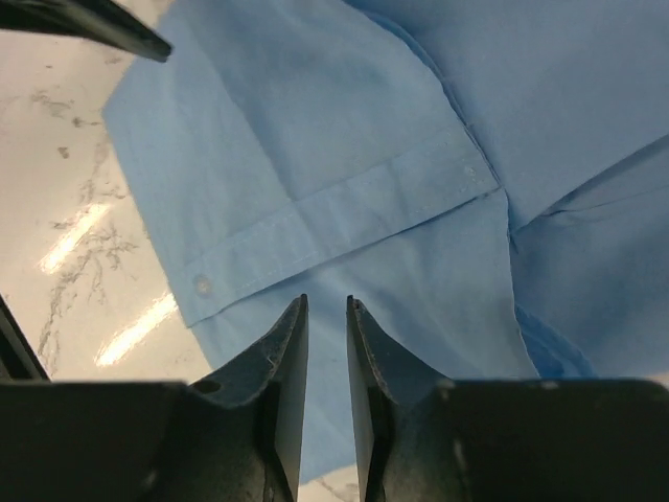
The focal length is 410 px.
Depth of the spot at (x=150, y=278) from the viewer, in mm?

Around 278 millimetres

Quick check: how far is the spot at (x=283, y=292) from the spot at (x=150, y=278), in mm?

Around 125 millimetres

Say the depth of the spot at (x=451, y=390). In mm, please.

Around 34 millimetres

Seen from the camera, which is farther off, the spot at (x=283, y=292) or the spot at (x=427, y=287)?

The spot at (x=283, y=292)

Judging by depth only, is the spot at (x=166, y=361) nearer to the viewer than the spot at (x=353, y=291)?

No

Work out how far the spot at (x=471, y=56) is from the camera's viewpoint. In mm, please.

Around 152 millimetres

